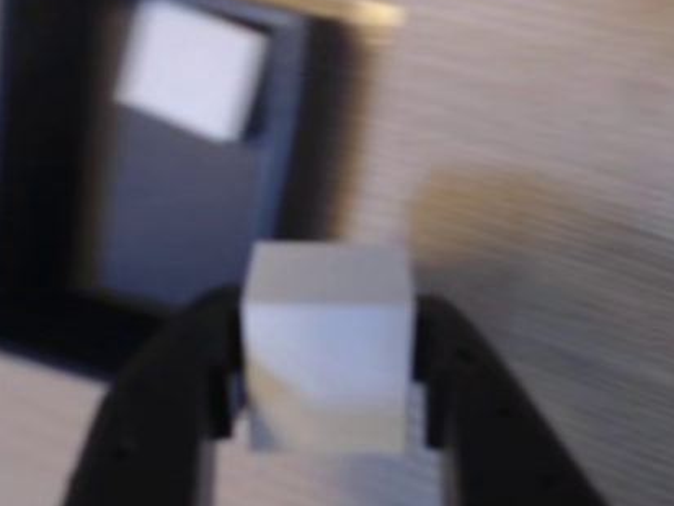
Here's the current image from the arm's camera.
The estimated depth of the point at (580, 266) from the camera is 15 centimetres.
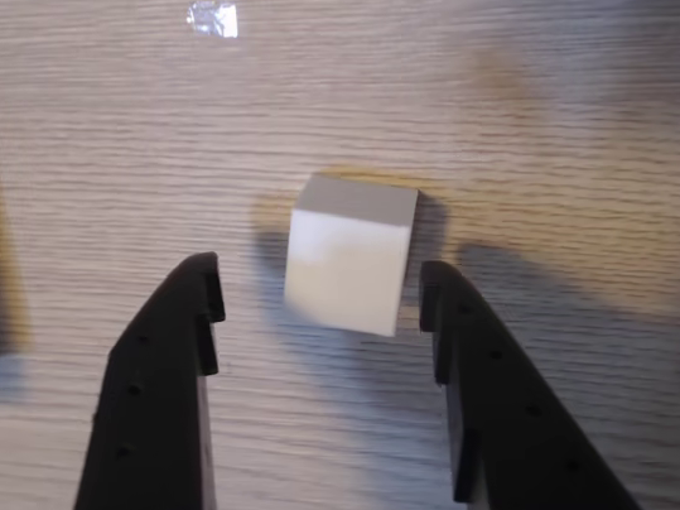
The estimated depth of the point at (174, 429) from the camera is 8 centimetres.
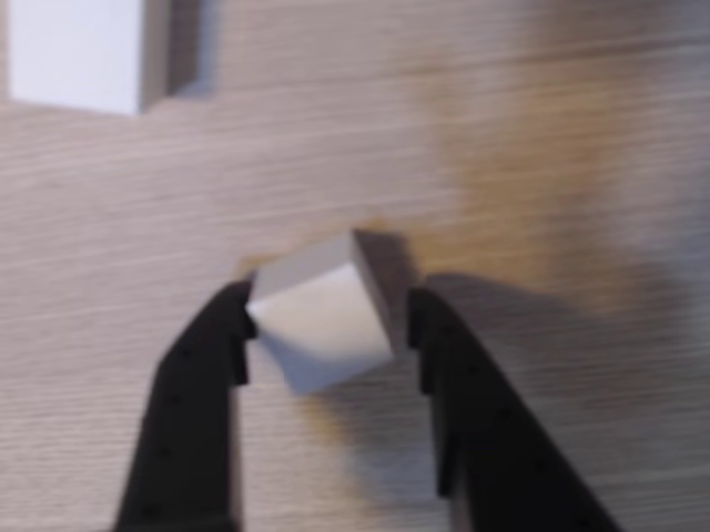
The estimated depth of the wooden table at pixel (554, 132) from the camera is 10 centimetres.
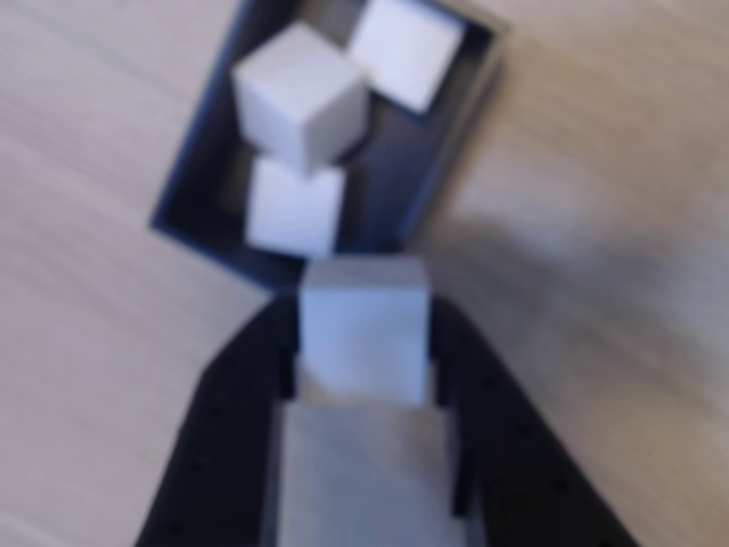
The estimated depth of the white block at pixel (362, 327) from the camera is 11 centimetres.
